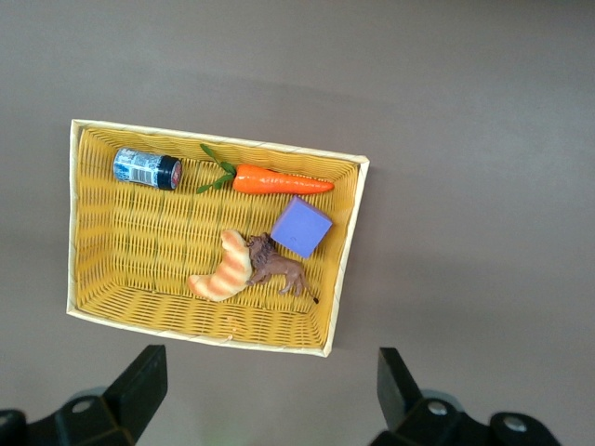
the yellow basket at (83, 223) depth (from camera) (inches) = 19.9
distance from camera to pixel (315, 426) (inches) = 24.1
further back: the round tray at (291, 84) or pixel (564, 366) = can't see any round tray
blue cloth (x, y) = no blue cloth in this image
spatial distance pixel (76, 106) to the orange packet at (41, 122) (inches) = orange packet not visible
estimated 3D distance, pixel (33, 388) to pixel (297, 200) (inches) = 21.9
